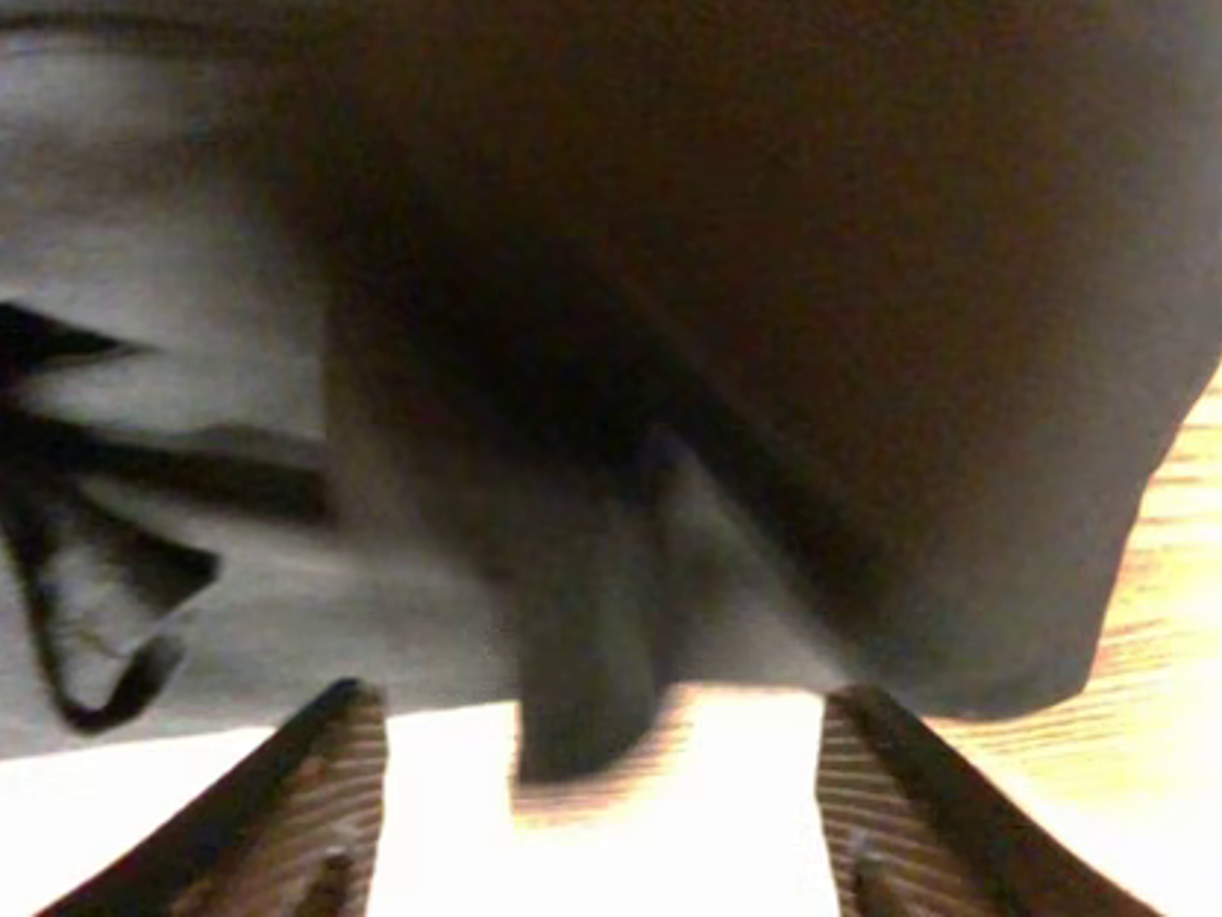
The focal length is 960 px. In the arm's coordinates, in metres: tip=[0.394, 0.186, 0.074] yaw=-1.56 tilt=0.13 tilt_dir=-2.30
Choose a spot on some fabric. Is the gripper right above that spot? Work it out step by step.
Fabric: at (656, 227)
Going straight down, the gripper lands at: (555, 357)
Offset right in the picture ≈ 0.017 m
Offset up in the picture ≈ 0.023 m
Picture right, in the arm's axes = (cos(yaw), sin(yaw)) = (cos(-1.56), sin(-1.56)) = (0.011, -1.000)
Picture up, in the arm's axes = (-sin(yaw), cos(yaw)) = (1.000, 0.011)
Move = offset right * picture right + offset up * picture up = 0.017 * (0.011, -1.000) + 0.023 * (1.000, 0.011) = (0.023, -0.017) m
New position = tip + move = (0.394, 0.186) + (0.023, -0.017) = (0.417, 0.169) m
Length of the move = sqrt(0.023^2 + (-0.017)^2) = 0.029 m
Lined up (within 0.02 m)? 0.029 >= 0.02, so no
